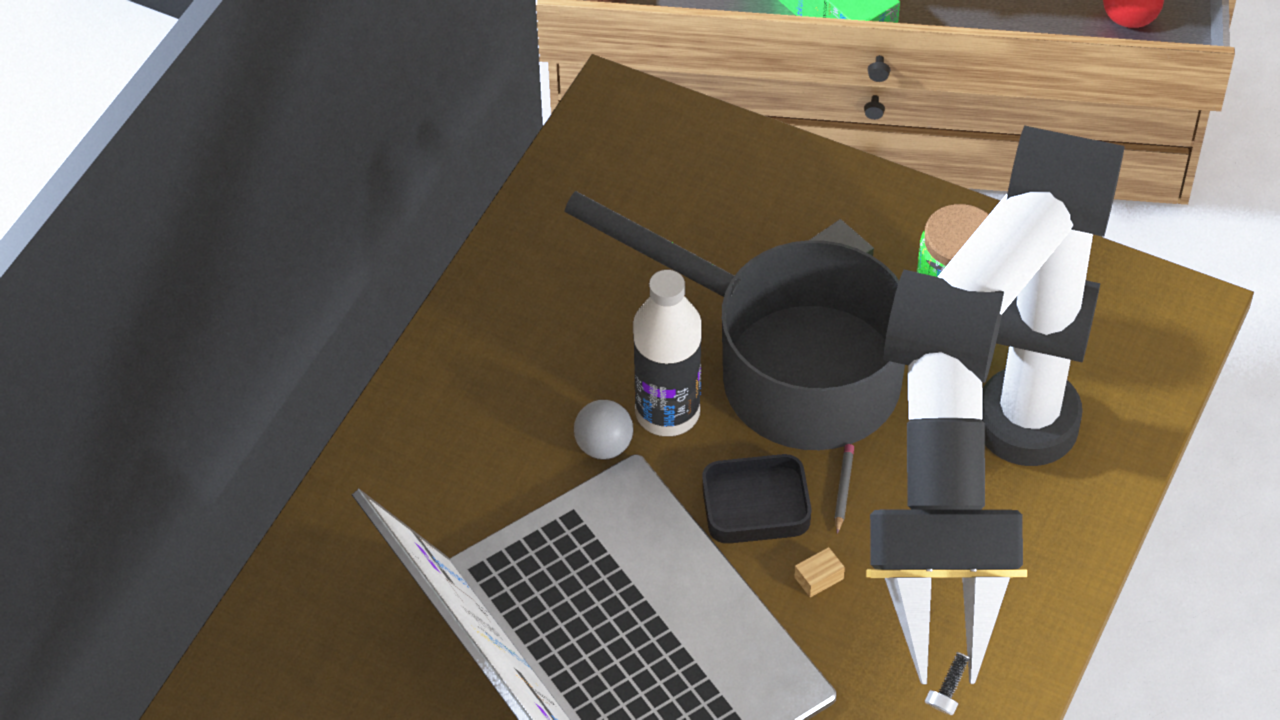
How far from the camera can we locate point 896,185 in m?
2.654

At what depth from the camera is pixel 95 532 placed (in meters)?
2.265

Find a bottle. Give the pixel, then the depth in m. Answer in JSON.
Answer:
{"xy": [667, 358], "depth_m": 2.385}

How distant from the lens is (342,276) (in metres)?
2.553

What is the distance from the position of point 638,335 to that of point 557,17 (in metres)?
0.967

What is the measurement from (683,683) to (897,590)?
0.350 meters

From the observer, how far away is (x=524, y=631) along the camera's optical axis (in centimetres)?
234.4

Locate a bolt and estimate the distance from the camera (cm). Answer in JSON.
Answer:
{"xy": [948, 686], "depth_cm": 202.1}

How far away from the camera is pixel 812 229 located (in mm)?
2622

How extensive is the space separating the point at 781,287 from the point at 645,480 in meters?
0.236

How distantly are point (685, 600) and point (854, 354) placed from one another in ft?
1.028

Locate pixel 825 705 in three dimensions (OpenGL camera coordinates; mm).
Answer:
(157, -292, -2304)

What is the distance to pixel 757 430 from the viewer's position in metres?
2.477

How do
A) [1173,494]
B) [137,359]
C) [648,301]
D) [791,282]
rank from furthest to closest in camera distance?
[1173,494] → [791,282] → [648,301] → [137,359]

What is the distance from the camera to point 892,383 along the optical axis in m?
2.442

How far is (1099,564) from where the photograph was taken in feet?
7.854

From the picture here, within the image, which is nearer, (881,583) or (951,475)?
(951,475)

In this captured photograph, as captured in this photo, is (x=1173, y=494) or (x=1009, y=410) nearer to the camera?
(x=1009, y=410)

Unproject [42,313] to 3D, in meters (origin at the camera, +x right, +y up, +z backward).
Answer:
(-0.448, 0.035, -2.047)
